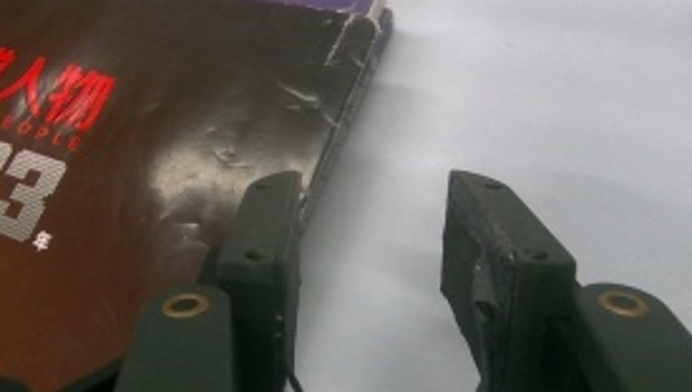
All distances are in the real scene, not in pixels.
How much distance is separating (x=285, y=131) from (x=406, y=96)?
4.0 centimetres

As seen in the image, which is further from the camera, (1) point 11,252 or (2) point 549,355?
(1) point 11,252

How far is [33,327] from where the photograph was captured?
12.2 centimetres

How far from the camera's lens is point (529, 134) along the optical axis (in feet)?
0.46

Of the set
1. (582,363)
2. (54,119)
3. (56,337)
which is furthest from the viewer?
(54,119)

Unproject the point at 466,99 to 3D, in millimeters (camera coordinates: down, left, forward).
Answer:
(-26, -32, 146)

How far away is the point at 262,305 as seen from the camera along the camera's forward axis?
0.07 meters

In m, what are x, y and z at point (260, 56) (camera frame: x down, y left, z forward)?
(-0.035, 0.022, 0.136)

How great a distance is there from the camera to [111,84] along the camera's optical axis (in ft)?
0.47

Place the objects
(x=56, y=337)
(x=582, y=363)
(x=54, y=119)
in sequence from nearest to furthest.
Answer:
(x=582, y=363) < (x=56, y=337) < (x=54, y=119)

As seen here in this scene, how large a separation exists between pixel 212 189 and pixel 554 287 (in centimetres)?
8.0

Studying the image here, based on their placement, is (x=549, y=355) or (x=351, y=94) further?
(x=351, y=94)

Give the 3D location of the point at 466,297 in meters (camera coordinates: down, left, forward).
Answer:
(0.016, -0.019, 0.090)

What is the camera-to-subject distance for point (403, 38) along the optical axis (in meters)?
0.16

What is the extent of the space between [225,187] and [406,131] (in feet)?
0.17

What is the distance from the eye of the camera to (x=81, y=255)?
12.6 cm

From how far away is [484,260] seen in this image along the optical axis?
0.08 metres

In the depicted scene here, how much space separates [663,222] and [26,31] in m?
0.18

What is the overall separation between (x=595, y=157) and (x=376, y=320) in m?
0.07

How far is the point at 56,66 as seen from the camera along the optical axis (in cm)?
15.0

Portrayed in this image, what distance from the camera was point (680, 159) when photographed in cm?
12.9

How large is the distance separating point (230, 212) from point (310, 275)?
2.8cm

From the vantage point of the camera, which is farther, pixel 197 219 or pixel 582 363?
pixel 197 219
